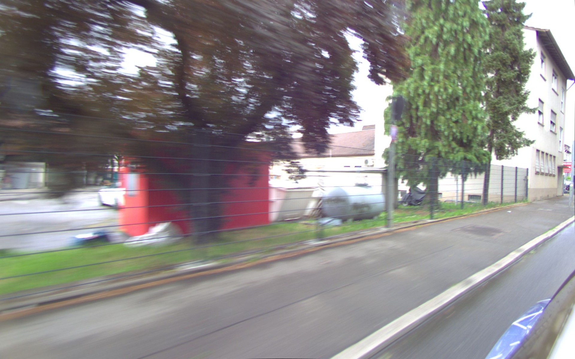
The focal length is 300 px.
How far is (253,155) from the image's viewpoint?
7626 mm

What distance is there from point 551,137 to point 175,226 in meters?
24.7

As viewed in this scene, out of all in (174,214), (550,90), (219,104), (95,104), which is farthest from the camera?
(550,90)

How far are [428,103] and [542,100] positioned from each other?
12.0 meters

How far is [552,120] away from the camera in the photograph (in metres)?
20.3

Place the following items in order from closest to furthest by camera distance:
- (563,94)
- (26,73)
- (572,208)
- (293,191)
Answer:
(26,73), (293,191), (572,208), (563,94)

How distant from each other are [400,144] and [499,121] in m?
6.34

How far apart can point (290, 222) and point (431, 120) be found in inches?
289

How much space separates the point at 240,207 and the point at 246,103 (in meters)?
4.63

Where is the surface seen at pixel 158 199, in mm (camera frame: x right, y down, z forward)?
(-3164, 572, 7541)

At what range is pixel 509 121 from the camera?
1518cm

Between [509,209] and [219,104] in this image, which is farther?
[509,209]

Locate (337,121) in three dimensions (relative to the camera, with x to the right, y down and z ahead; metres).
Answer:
(1.53, -1.48, 8.39)

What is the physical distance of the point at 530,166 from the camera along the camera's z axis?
1724 cm

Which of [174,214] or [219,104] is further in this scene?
[174,214]

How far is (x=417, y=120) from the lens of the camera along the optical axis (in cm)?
1256

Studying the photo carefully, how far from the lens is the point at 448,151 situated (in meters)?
11.9

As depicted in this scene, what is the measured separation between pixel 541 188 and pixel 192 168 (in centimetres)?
2207

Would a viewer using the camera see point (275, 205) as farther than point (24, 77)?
Yes

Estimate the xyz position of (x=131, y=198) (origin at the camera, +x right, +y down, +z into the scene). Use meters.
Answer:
(-4.15, 0.59, 8.14)

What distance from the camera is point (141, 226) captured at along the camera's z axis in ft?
24.4

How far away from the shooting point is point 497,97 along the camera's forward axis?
15.0 m

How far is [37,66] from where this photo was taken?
313 centimetres
